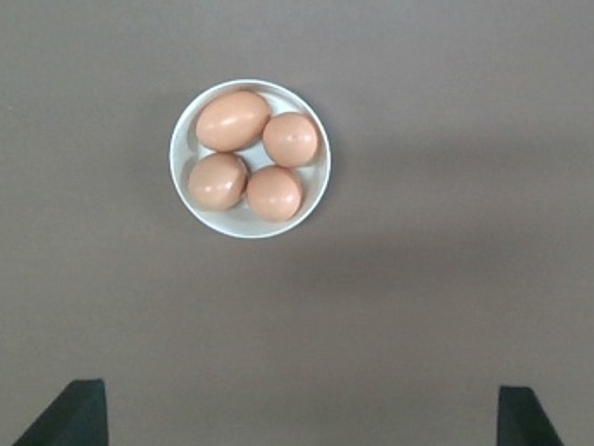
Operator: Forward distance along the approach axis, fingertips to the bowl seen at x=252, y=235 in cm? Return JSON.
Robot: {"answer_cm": 34}
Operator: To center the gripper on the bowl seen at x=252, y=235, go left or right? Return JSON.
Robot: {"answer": "left"}
